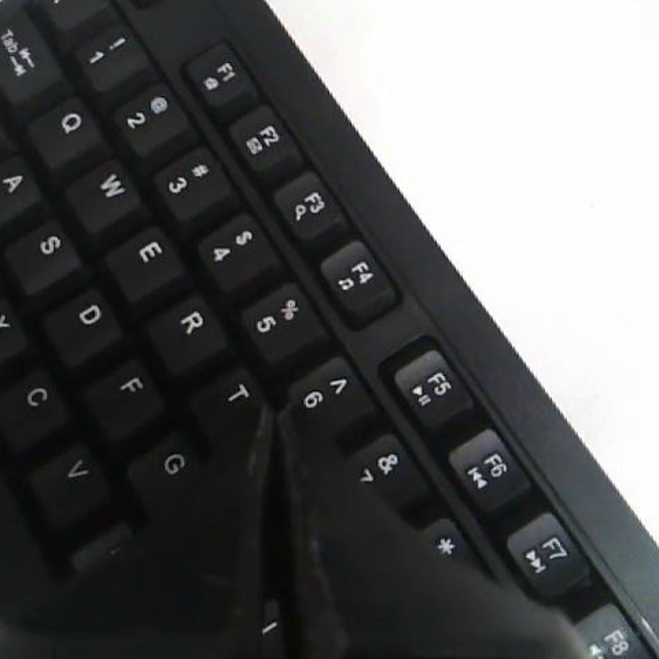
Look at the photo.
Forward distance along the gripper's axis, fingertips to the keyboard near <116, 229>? About 0.049 metres
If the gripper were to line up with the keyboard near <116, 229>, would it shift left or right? Left
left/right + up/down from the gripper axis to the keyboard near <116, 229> Left: 0.035 metres; up: 0.036 metres
